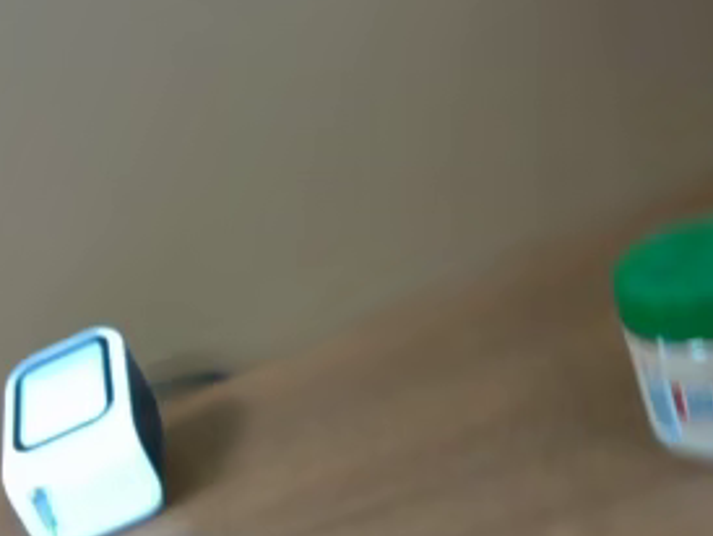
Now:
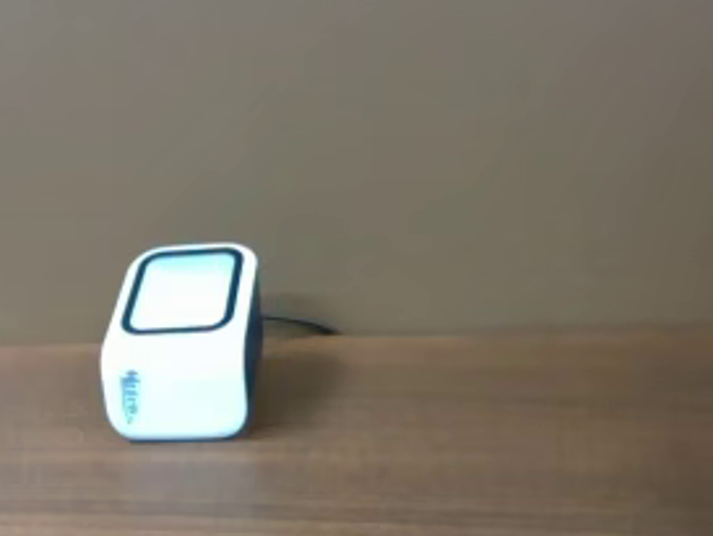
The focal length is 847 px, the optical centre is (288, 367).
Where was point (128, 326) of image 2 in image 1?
[21, 445]
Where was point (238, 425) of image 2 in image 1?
[157, 500]
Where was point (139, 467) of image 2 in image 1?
out of view
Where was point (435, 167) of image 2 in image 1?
[257, 188]
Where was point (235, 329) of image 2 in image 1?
[120, 410]
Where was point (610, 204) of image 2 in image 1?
[428, 162]
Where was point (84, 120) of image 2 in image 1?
out of view
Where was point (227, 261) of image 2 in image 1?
[95, 349]
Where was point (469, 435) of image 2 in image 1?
[373, 425]
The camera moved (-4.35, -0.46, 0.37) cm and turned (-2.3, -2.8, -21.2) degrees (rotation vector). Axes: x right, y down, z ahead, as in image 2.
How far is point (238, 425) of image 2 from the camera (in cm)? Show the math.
In image 1: (157, 500)
Lens distortion: small
Corrected for the turn = (157, 500) rotated by (2.3, 2.8, 21.2) degrees = (166, 417)
Shift in x = 166 - 238 = -72 px
Pixels from centre = 166 - 288 = -122 px
Depth = (focal length * move right - pixels from centre * move ahead) / shift = (847 * (-4.35) - (-122) * 0.37) / (-72) = (-3684.45 - (-45.14)) / (-72) = -3639.31 / (-72) = 50.5 cm
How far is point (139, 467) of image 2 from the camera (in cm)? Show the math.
In image 1: out of view, so can't triangulate
Depth ~ 50.3 cm
